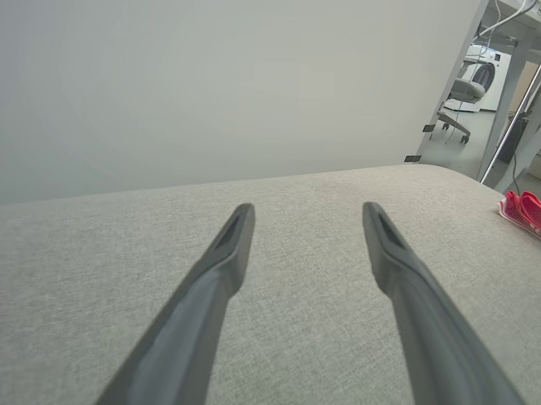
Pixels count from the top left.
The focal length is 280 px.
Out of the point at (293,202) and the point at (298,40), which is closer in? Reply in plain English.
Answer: That's the point at (293,202).
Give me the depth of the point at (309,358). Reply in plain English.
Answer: That's 6.6 inches.
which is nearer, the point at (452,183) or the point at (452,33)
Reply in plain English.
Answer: The point at (452,183) is in front.
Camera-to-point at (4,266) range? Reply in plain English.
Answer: Roughly 8.1 inches from the viewpoint.
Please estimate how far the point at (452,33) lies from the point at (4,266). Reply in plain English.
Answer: They're about 32.2 inches apart.
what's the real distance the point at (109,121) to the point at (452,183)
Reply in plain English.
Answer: It's about 23.4 inches.
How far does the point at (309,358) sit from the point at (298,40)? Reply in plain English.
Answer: 19.5 inches
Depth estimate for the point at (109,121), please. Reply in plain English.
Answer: I'd estimate 18.2 inches.
